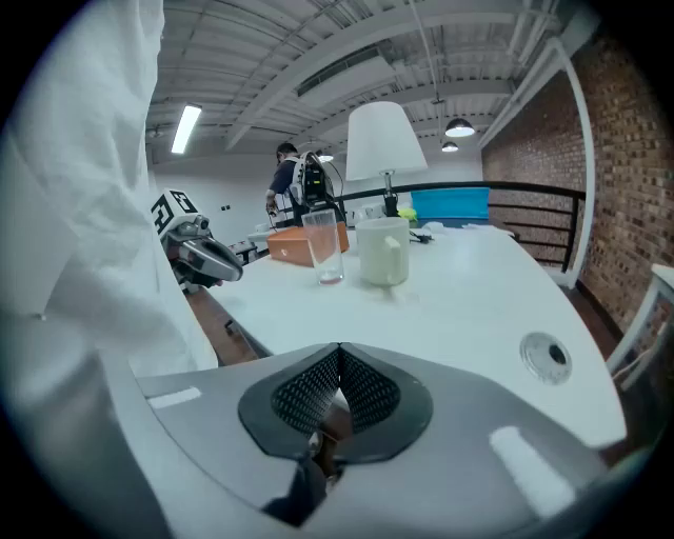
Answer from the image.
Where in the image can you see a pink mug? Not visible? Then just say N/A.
N/A

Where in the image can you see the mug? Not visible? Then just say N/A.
column 384, row 251

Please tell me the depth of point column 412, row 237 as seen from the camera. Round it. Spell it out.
Forty-six centimetres

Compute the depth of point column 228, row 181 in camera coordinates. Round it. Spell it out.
Three hundred five centimetres

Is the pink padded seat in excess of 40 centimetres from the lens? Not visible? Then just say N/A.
N/A

